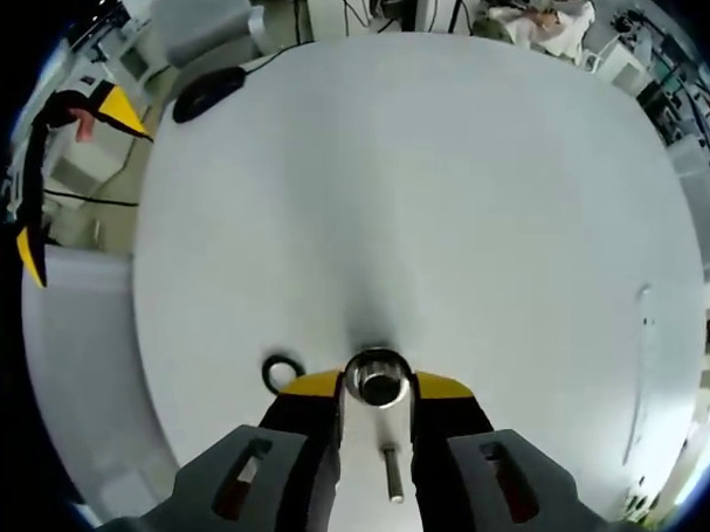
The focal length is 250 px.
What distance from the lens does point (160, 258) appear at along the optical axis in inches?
7.67

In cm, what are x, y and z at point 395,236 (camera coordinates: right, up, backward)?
(3.0, 2.2, -18.0)

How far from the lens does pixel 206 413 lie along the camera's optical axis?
0.540 ft

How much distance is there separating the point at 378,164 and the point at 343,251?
80 millimetres

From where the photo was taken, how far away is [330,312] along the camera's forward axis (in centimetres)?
17.4

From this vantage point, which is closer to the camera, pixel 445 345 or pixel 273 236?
pixel 445 345

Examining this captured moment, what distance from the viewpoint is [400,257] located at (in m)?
0.18

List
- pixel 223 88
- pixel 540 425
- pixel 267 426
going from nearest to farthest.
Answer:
pixel 267 426
pixel 540 425
pixel 223 88

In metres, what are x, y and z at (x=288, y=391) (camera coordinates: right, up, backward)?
(-0.027, -0.049, -0.086)

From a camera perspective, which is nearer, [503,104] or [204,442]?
[204,442]

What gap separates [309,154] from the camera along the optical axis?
0.654 ft

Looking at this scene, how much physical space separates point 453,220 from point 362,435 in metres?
0.18

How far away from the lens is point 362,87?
213mm

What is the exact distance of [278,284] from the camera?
0.592ft

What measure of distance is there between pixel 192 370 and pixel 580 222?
1.306 feet

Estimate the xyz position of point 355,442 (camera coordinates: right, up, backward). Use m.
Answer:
(-0.002, -0.134, -0.154)

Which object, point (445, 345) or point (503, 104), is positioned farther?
point (503, 104)

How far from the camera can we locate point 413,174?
0.19 metres

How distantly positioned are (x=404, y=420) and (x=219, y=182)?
259mm

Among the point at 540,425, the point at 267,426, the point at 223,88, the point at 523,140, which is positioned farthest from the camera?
the point at 223,88

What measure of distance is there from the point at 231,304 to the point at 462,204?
203mm

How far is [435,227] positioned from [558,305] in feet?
0.43

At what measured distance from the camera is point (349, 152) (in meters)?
0.20
